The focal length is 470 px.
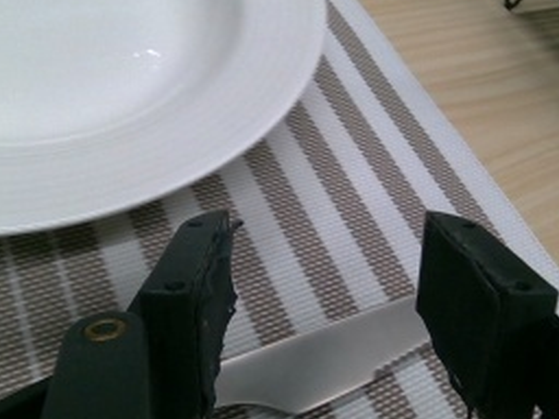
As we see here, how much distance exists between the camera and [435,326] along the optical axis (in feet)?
0.31

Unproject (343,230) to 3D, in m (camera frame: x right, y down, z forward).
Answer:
(0.023, 0.007, 0.166)

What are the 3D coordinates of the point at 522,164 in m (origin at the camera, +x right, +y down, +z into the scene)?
(0.104, -0.019, 0.201)

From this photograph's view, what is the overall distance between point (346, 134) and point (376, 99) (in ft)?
0.09

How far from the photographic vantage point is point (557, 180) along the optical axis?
20.0 centimetres

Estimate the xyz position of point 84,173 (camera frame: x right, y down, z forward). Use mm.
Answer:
(-50, -9, 123)

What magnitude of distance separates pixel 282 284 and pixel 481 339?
8.0cm

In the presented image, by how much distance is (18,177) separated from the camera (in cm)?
12.0

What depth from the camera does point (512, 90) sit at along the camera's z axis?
22.7 centimetres

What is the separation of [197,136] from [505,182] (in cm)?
13.1

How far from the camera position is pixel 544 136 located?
0.701 feet

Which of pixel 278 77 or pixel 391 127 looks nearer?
pixel 278 77

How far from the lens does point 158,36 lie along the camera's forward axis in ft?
0.63

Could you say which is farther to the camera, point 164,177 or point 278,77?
point 278,77

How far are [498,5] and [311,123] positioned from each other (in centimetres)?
15.6

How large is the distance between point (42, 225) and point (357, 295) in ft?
0.31

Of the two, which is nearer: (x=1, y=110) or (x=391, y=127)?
(x=1, y=110)

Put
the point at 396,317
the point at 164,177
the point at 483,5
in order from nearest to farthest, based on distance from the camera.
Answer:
1. the point at 164,177
2. the point at 396,317
3. the point at 483,5

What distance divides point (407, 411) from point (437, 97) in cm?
13.9

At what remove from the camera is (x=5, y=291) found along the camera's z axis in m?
0.13

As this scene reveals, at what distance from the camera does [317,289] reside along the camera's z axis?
0.497 feet

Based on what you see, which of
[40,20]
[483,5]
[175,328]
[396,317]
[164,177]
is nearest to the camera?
[175,328]

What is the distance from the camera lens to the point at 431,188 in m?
0.18
